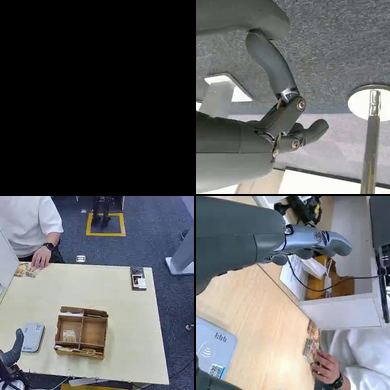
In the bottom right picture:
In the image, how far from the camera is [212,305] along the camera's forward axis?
30.8cm

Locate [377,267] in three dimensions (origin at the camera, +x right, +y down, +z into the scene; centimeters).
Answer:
(25.0, -7.5, 49.0)

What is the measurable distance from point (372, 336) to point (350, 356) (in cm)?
12.6

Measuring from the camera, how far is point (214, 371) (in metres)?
0.273

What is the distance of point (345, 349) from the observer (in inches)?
28.39

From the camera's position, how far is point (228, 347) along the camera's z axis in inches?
11.75

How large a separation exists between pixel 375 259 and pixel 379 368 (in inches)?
16.68

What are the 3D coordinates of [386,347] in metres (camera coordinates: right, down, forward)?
(0.371, 0.214, 0.650)

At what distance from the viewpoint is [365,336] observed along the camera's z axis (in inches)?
27.47

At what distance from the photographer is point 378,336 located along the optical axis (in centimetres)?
67.7

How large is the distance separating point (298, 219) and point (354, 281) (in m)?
0.329

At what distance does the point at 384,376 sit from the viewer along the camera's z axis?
62.6cm

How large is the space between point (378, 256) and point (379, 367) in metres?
0.426

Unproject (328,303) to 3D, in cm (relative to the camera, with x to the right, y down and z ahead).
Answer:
(10.7, 3.2, 51.1)

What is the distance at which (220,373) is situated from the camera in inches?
11.05

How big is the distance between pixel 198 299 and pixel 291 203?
16.88 inches

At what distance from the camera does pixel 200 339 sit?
0.857 ft

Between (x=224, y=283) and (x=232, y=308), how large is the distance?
50mm
